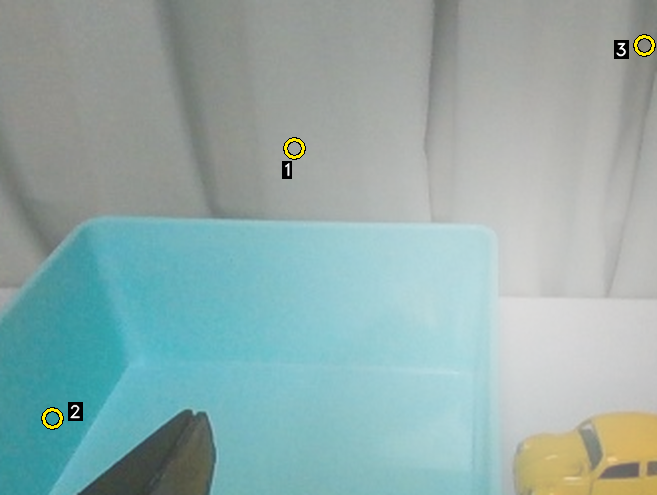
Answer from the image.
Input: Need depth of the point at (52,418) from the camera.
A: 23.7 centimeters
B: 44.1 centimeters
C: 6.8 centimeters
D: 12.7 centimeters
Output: B
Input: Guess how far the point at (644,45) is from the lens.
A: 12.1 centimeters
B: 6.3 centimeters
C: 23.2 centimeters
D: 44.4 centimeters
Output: D
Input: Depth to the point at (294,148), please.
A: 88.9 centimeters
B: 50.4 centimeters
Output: B
